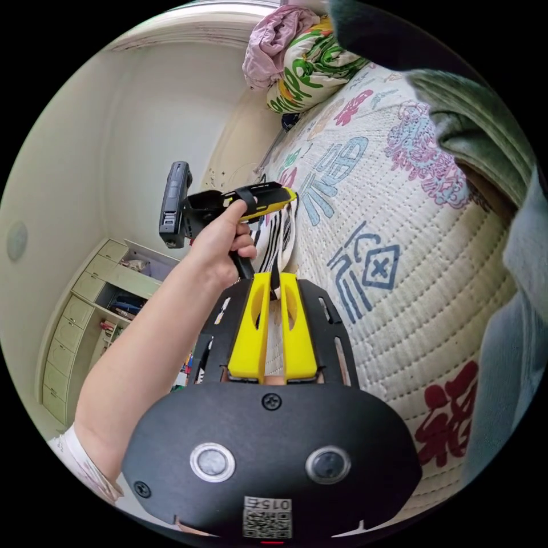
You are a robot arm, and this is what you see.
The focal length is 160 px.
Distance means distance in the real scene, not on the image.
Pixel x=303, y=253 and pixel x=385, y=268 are 20.6 cm apart.
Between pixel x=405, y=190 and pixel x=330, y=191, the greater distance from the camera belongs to pixel x=330, y=191.
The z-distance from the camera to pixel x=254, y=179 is 223.7 cm.
